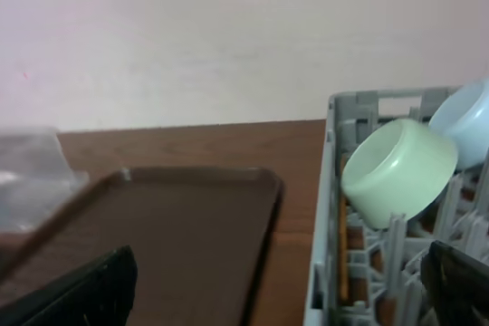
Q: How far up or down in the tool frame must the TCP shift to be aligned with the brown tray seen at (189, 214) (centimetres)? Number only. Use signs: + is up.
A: -15.5
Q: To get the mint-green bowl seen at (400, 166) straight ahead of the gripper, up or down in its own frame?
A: down
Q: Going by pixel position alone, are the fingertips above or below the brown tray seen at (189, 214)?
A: below
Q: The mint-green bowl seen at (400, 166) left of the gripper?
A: no
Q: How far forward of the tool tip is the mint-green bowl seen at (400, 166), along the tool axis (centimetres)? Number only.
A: 15.5
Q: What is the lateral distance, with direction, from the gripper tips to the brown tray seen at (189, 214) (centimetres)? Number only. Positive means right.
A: -11.5
